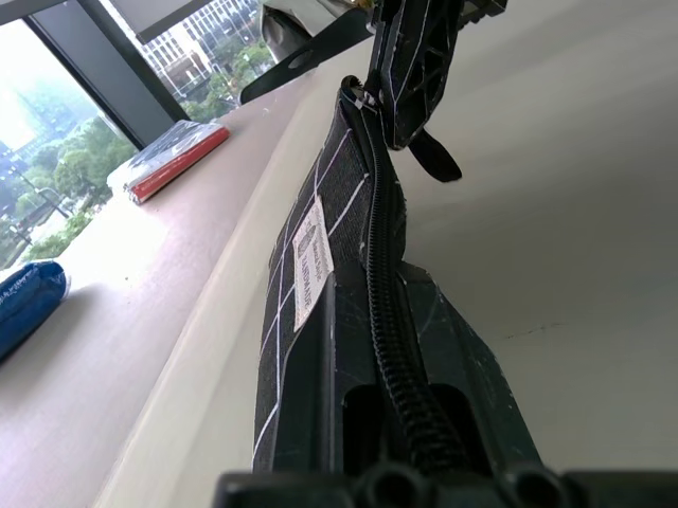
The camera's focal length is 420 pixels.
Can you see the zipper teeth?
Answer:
yes
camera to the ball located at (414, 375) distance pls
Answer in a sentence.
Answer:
I don't see a ball.
